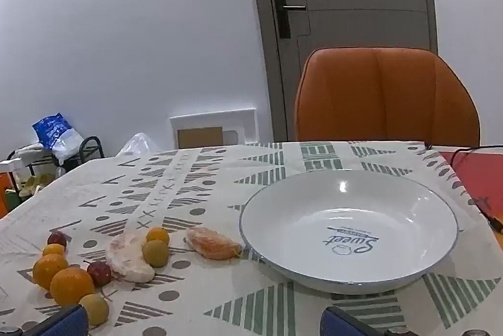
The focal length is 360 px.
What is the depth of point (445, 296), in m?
0.24
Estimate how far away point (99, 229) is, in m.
0.43
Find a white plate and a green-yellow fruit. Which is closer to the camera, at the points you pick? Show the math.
White plate: at (344, 232), depth ≈ 34.5 cm
Green-yellow fruit: at (95, 307), depth ≈ 28.6 cm
Depths: 28.6 < 34.5
Answer: green-yellow fruit
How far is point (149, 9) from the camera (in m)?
1.62
